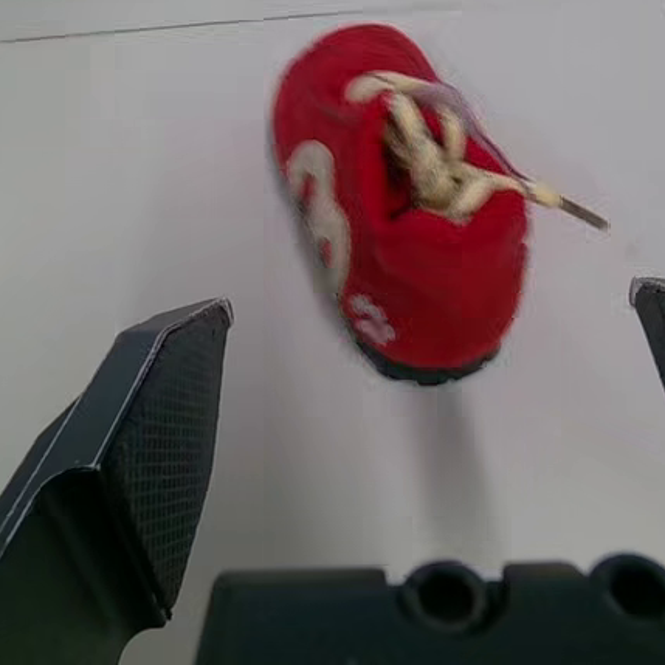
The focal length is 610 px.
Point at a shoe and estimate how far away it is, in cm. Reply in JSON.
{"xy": [413, 203], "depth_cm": 16.7}
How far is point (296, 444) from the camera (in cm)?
18.2
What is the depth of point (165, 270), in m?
0.216
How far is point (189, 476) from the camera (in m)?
0.079
